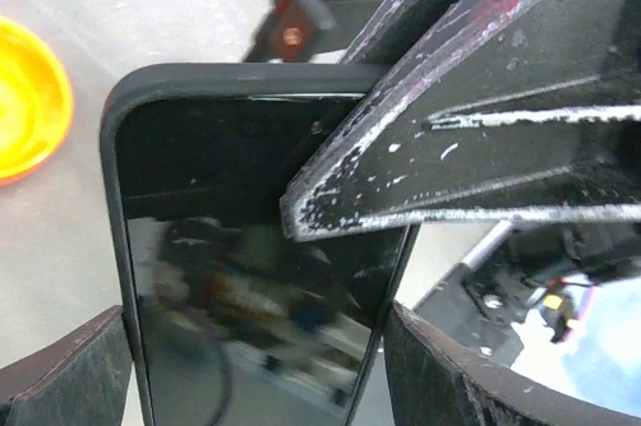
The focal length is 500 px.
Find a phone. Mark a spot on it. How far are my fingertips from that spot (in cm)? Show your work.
Where the fingertips would meet: pixel (257, 319), depth ≈ 14.9 cm
Phone: pixel (254, 342), depth ≈ 14.3 cm
Forward = object depth − fingertip depth = 14.3 − 14.9 = -0.6 cm
Right of the fingertips ≈ -0.1 cm
Down from the fingertips ≈ 0.6 cm
Distance = √(forward² + right² + down²) = √((-0.6)² + (-0.1)² + 0.6²) = 0.9 cm
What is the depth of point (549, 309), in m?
0.542
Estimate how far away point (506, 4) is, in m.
0.081
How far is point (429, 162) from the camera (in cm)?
10.1
